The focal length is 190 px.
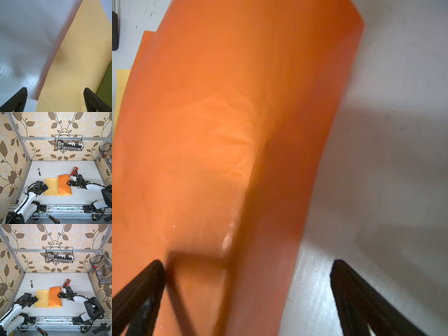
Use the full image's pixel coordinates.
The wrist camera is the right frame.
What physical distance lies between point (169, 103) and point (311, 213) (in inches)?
4.26

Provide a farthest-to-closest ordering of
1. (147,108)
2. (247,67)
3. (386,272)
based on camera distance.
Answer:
(386,272)
(147,108)
(247,67)

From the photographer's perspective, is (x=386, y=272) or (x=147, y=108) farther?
(x=386, y=272)

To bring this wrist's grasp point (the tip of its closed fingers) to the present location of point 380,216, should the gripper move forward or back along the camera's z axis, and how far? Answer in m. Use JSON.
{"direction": "forward", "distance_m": 0.025}

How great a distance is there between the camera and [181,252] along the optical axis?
0.274ft

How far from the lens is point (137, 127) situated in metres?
0.101

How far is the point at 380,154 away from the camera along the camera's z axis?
0.120 m

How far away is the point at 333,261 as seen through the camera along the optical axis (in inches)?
5.06

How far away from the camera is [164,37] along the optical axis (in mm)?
92

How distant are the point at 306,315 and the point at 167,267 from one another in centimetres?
9.8

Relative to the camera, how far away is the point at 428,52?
4.40 inches

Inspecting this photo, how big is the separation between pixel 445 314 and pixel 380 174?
67 mm

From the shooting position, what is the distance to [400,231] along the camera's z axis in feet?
0.376

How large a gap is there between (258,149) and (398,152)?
86 millimetres

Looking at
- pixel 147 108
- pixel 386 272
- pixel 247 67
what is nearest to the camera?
pixel 247 67

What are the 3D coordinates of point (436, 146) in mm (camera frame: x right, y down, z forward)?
(77, -10, 109)

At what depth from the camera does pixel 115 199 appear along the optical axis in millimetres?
115

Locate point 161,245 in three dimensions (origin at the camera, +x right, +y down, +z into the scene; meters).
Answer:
(-0.062, 0.038, 0.090)

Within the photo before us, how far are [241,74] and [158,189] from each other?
0.069 m

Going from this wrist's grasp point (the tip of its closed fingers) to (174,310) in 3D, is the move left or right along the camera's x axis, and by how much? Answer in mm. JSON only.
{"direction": "left", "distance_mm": 34}

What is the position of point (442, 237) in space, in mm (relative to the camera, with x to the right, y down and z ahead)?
(78, 32, 107)

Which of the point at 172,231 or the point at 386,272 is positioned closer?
the point at 172,231

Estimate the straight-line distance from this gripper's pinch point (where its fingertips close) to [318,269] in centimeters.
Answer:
5.8

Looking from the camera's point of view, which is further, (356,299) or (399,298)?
(399,298)

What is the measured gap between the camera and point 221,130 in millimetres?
72

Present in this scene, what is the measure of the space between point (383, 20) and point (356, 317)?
0.143m

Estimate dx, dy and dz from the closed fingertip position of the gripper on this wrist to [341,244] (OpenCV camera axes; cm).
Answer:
(5.4, -0.4, 3.3)
